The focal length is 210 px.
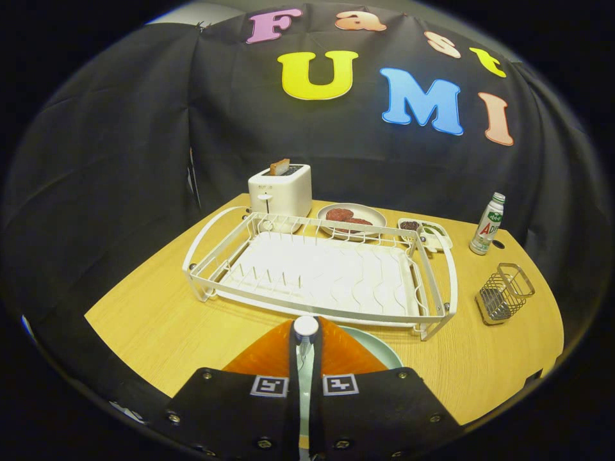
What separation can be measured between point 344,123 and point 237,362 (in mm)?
840

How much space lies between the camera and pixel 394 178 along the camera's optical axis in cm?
76.2

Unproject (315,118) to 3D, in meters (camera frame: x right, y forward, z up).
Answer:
(0.030, 0.705, 0.498)

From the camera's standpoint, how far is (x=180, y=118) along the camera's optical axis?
2.251 ft

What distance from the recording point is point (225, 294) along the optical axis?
32.6 centimetres

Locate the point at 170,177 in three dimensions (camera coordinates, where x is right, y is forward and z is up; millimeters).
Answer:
(-603, 758, 278)

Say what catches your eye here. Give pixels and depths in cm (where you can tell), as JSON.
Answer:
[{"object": "small wire basket", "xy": [505, 293]}, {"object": "white toaster", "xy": [280, 190], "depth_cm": 47.6}, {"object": "white dish rack", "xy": [322, 272], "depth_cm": 40.5}, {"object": "spoon", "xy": [305, 327]}, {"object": "bottle", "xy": [487, 224], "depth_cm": 41.0}, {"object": "small dish", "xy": [429, 232]}]

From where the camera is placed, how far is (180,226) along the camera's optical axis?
86.8 centimetres

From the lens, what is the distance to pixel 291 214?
1.690 ft

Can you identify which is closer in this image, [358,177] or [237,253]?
[237,253]

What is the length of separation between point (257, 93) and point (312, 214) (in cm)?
63.7

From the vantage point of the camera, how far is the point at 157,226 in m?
0.751

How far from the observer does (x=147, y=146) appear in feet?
1.940

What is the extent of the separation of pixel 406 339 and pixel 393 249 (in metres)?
0.257

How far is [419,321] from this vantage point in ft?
0.724

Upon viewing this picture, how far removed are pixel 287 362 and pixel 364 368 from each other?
3.8 centimetres

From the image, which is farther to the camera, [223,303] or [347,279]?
[347,279]

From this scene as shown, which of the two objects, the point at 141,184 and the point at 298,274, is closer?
the point at 298,274
